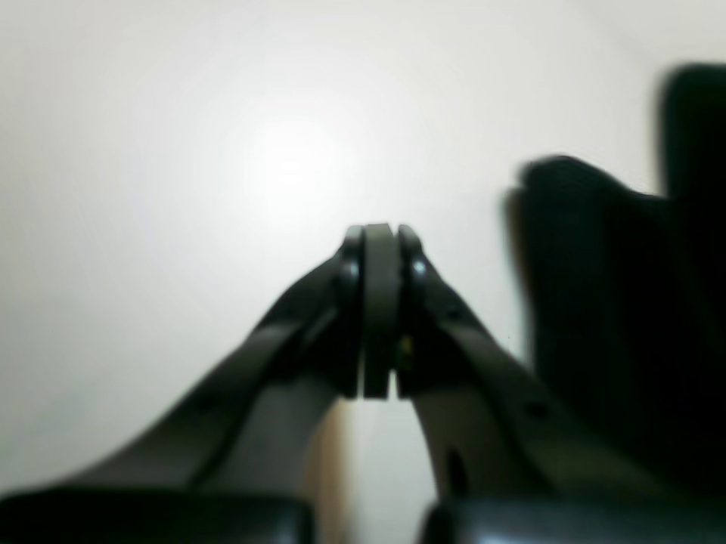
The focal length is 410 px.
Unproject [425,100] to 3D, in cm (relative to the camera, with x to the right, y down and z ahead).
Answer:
(3.2, -8.8, 21.2)

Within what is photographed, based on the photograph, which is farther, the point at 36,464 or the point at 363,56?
the point at 363,56

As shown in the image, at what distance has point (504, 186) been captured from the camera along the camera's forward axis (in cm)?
20.8

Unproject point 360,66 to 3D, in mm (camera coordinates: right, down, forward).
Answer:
(-1, -104, 209)

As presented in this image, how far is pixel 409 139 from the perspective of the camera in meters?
0.203

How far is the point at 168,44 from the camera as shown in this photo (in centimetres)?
19.0

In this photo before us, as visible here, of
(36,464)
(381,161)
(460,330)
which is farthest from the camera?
(381,161)

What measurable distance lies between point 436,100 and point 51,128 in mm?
174

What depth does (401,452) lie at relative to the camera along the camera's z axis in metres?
0.161

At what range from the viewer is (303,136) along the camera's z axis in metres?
0.191

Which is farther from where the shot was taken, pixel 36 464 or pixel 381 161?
pixel 381 161

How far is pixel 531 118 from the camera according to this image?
8.83 inches

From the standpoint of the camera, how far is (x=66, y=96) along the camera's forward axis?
0.174 meters

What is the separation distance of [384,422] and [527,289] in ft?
0.303

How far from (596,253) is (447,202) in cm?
8.0

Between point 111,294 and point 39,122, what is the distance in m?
0.080

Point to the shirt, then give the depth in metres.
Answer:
(674, 318), 0.200 metres

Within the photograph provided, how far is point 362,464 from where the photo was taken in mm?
157
